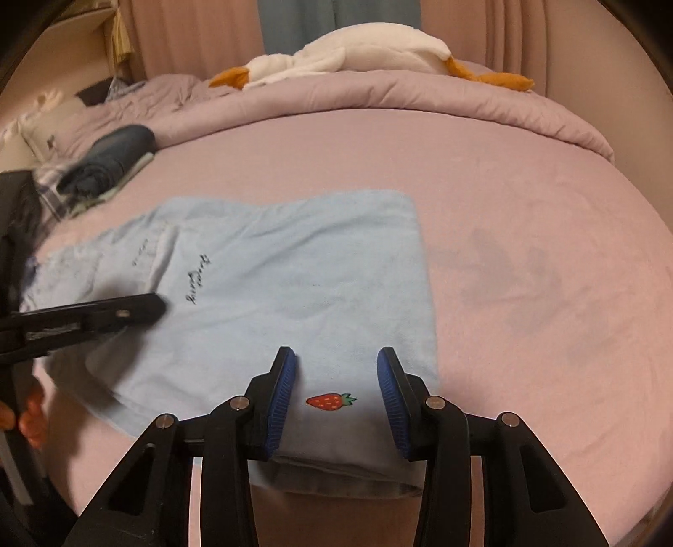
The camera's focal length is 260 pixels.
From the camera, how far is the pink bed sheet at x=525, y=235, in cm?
roughly 16.4 centimetres

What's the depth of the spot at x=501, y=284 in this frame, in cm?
roughly 13.8 centimetres

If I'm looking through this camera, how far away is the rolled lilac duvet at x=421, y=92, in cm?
roughly 36.7 centimetres

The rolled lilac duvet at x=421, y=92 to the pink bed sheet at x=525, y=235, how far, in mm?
roughly 383 millimetres

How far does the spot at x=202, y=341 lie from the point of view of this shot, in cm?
roughly 13.6 centimetres

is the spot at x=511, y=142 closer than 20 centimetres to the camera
no

